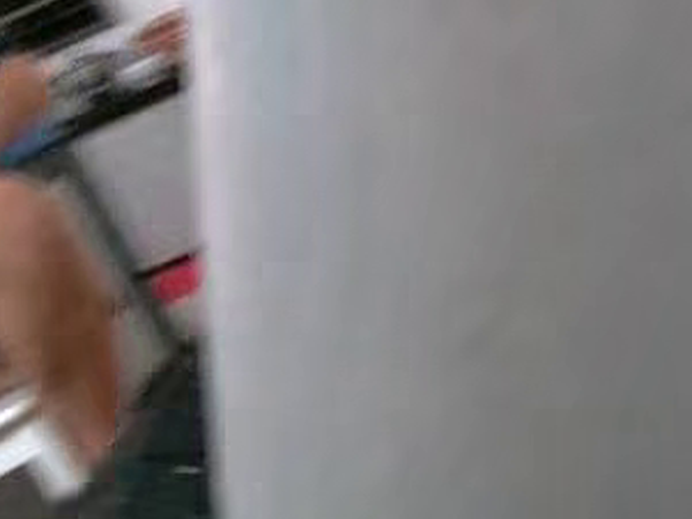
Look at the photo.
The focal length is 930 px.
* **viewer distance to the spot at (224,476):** 6 centimeters
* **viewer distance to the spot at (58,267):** 97 centimeters
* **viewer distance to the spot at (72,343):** 101 centimeters
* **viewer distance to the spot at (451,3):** 6 centimeters
